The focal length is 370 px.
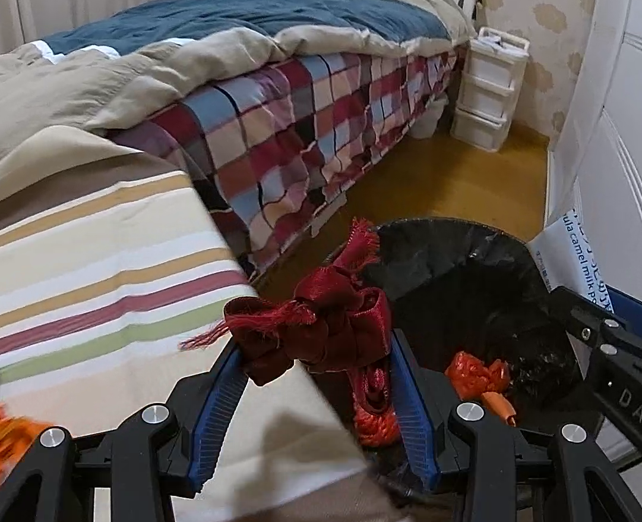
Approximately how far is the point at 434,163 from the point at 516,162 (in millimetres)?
484

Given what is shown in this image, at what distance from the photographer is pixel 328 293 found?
10.3 cm

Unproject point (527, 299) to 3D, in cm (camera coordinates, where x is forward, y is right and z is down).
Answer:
(33.0, 21.2, 4.0)

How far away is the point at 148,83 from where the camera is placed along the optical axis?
0.357m

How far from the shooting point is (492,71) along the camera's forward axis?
1366 mm

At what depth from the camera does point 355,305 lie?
0.106 m

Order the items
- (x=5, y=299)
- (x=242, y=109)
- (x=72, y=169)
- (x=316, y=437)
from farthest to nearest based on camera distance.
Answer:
(x=242, y=109) > (x=72, y=169) > (x=5, y=299) > (x=316, y=437)

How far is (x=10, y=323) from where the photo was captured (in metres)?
0.160

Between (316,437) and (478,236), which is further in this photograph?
(478,236)

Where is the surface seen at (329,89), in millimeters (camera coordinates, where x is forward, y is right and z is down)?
(668, 18, -340)

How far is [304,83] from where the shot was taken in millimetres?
596

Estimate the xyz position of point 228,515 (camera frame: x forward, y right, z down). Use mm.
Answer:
(110, -34, 97)

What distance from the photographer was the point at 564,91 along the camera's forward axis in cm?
147.3

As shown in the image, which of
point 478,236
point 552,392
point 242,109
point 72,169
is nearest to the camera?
point 72,169

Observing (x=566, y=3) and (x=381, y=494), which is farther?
(x=566, y=3)

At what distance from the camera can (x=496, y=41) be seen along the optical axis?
1.359 meters

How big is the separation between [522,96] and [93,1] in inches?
96.38

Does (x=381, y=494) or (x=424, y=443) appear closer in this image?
(x=424, y=443)

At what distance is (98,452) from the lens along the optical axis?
6.3 centimetres

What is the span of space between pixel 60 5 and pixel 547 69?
2598 mm

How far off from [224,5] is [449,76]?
103.1 centimetres

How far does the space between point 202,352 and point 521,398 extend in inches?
12.57

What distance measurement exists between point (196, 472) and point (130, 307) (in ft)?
0.454
